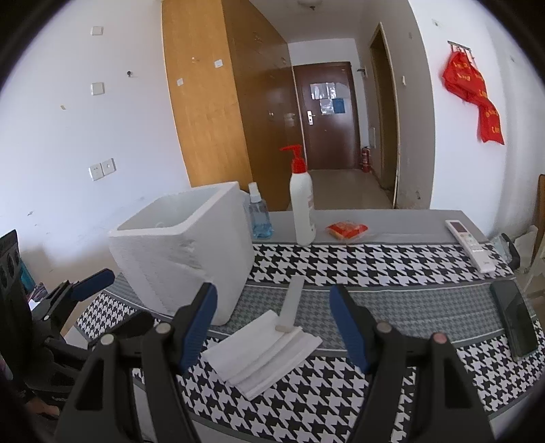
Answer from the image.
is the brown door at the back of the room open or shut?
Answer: it's shut
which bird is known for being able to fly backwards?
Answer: the hummingbird
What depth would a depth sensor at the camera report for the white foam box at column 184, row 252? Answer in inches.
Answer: 8.3 inches
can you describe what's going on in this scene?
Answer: a black gripper reaches over a table with a black and white patterned cover, where a folded white cloth and a pale stick are lying. a big white box, a couple of bottles, a red packet and a white remote are also on the table. behind it there's a tall wooden cabinet, a brown door and something red hanging on the wall.
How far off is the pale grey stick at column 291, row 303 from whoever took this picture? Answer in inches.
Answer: 11.4 inches
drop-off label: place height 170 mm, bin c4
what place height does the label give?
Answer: the label gives a place height of 170 mm.
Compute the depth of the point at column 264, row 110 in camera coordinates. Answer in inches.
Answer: 65.4 inches
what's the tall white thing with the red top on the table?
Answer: a pump bottle
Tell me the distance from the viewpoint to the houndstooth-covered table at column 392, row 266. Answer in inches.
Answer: 12.7 inches
